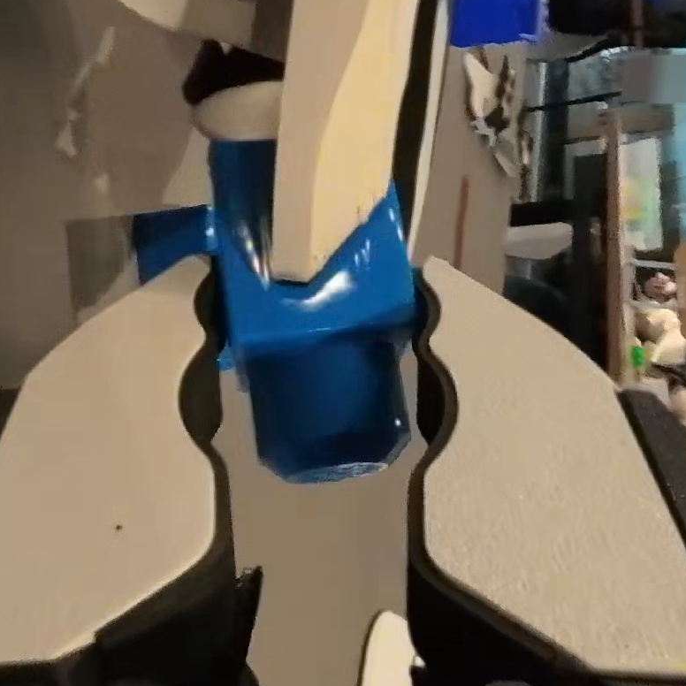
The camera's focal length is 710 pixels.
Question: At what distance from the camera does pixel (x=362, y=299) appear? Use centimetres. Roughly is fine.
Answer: 12 centimetres

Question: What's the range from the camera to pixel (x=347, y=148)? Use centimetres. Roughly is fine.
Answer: 11 centimetres

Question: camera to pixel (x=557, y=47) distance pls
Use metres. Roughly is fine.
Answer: 3.28 metres

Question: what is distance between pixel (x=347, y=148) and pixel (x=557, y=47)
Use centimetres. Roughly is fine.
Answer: 359 centimetres

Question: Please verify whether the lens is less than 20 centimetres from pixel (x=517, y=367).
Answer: Yep

